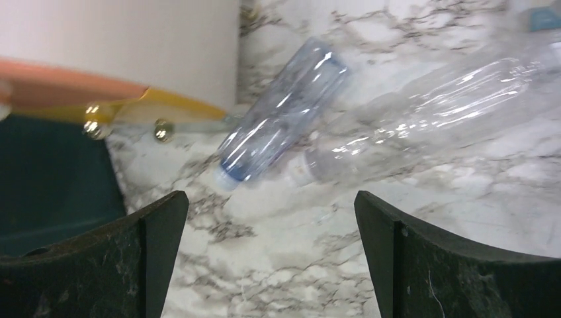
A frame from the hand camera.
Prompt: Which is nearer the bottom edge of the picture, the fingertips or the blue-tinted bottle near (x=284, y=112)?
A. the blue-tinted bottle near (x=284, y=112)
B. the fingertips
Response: B. the fingertips

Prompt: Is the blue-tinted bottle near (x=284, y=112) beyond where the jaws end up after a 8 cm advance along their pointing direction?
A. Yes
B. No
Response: A. Yes

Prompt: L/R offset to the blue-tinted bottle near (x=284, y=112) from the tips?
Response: Right by 1.1 cm

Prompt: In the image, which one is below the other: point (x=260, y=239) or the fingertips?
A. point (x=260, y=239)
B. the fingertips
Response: A. point (x=260, y=239)

